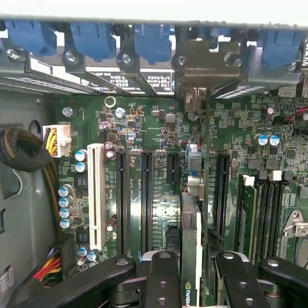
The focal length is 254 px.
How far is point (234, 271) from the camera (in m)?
0.09
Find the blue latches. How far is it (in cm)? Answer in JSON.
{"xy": [91, 35], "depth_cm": 7.8}
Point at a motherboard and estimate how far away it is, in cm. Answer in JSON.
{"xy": [158, 128], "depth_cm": 20.5}
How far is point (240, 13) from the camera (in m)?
0.05
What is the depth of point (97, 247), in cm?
20.4
